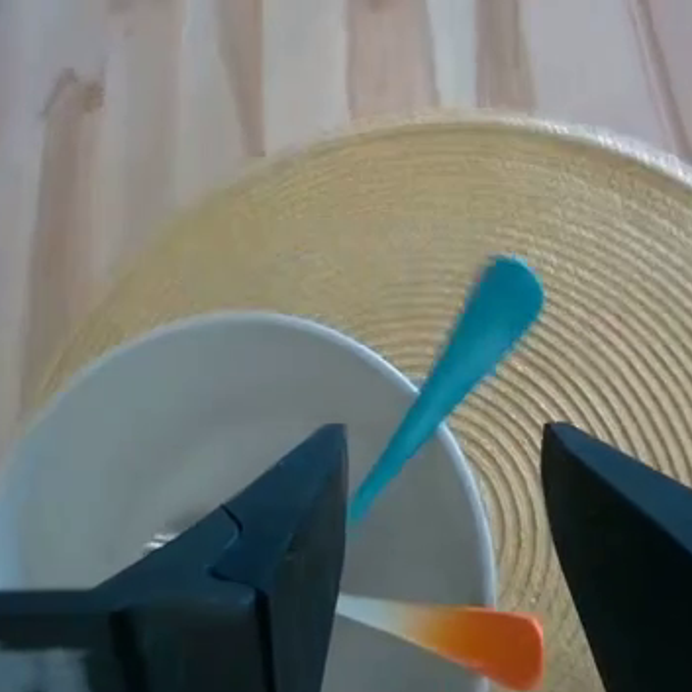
Would a 54 millimetres forward shift leave the gripper's fingertips beyond the orange-tipped utensil @ (483, 638)? (Y/N)
Answer:
Y.
Hey, is the teal-handled utensil @ (504, 296) more than 35 millimetres away from the gripper's fingertips if you measure in a straight line? (Y/N)
Answer:
Y.
To widen the gripper's gap from the orange-tipped utensil @ (483, 638), is a move to the left or to the right needed?
Answer:
left
If the robot picked up the orange-tipped utensil @ (483, 638), which way would it have to carry it in the image to reach the teal-handled utensil @ (504, 296), down or up?
Answer:
up
